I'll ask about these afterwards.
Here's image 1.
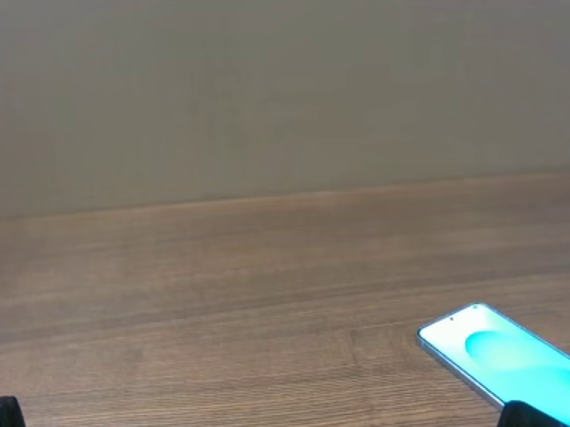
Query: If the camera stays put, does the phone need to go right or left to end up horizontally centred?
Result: Left.
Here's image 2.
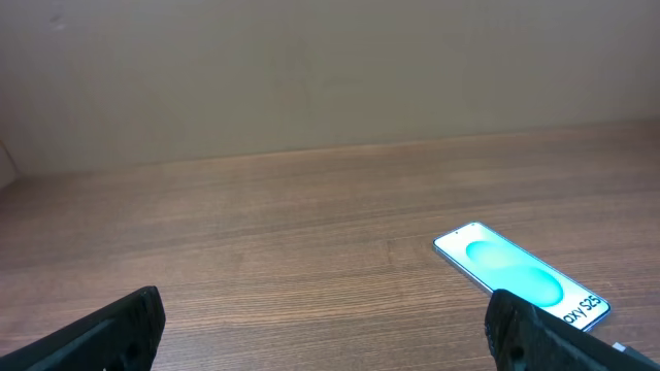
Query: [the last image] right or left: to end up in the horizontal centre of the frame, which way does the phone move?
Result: Left.
